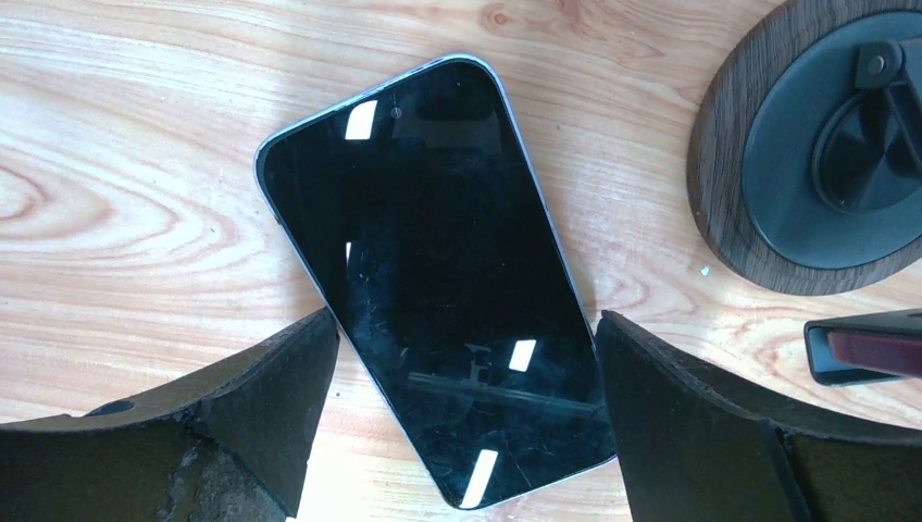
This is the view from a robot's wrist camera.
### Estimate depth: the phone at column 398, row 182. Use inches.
about 5.3 inches

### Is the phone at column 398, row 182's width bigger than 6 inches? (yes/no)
no

